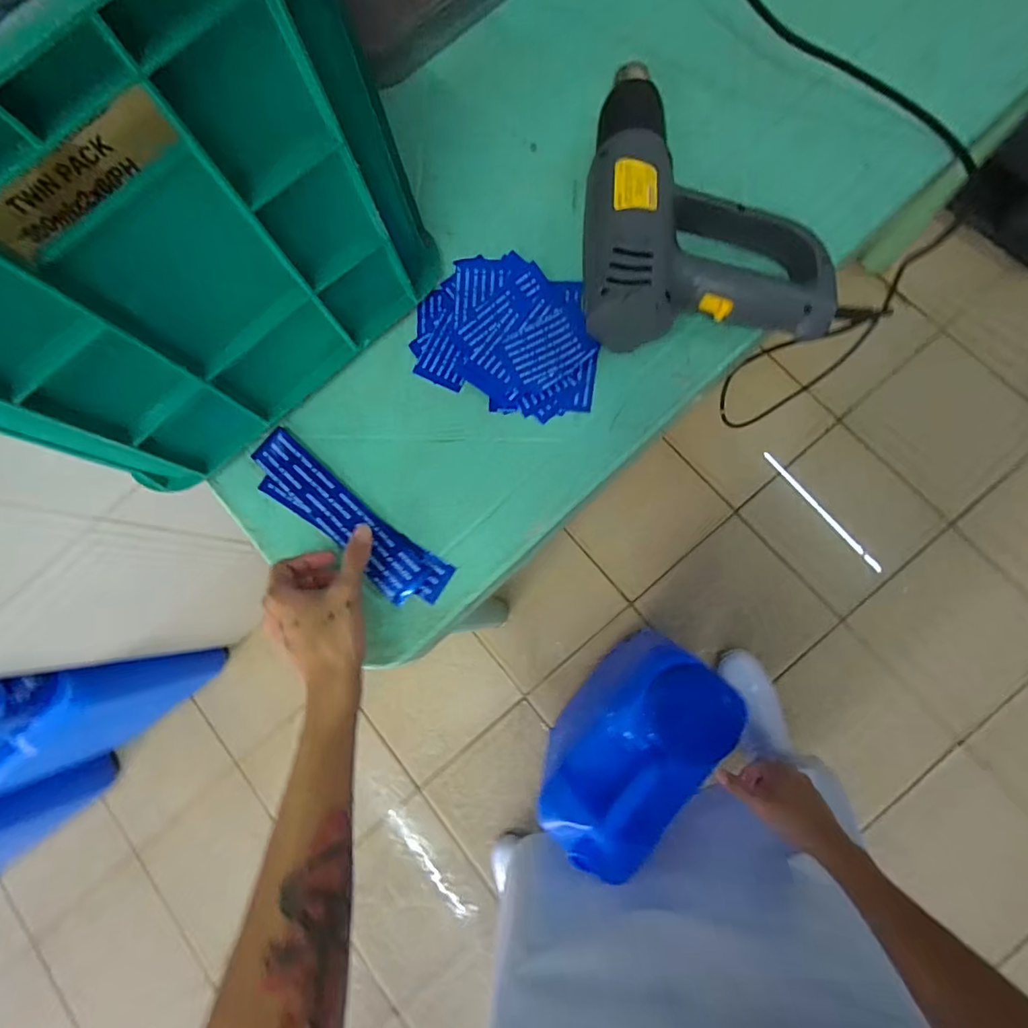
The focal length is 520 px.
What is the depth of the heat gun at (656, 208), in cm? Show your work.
Opposite edges: (634, 62), (634, 350)
Actual size ≈ 24.7 cm
Size in pixels = 350 − 62 = 288 px
Distance from the camera = focal length × actual size ÷ size in pixels = 520 × 24.7 ÷ 288 = 44.6 cm
